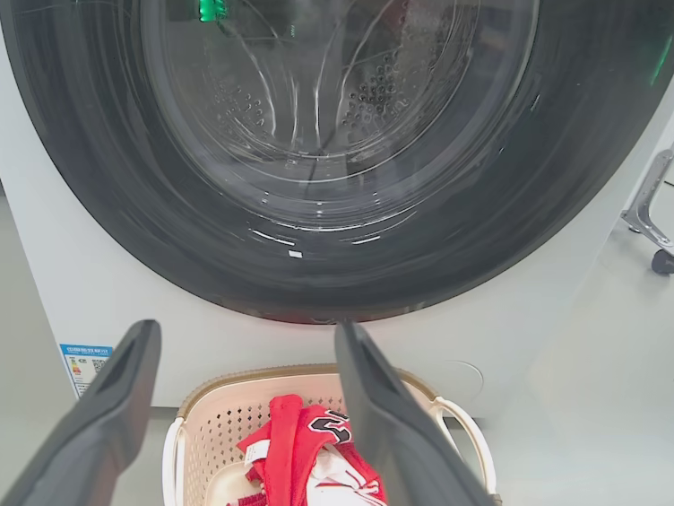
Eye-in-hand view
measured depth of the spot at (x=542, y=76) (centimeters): 37
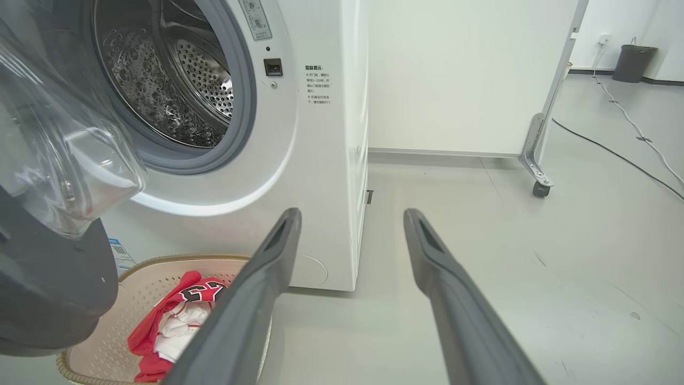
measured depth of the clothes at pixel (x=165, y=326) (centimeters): 41
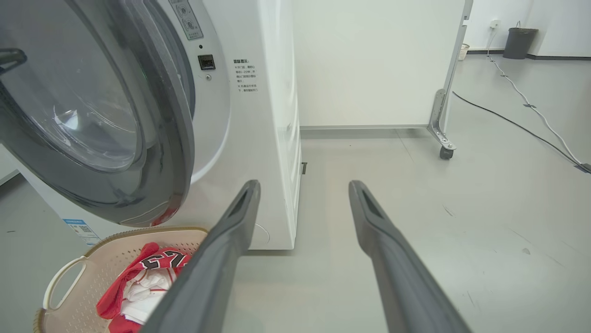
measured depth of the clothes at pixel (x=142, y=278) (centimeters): 43
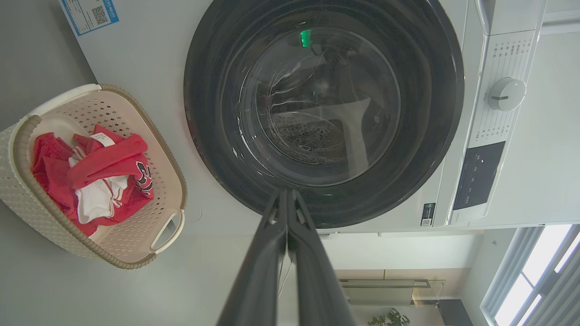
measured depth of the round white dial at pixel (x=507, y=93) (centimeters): 39
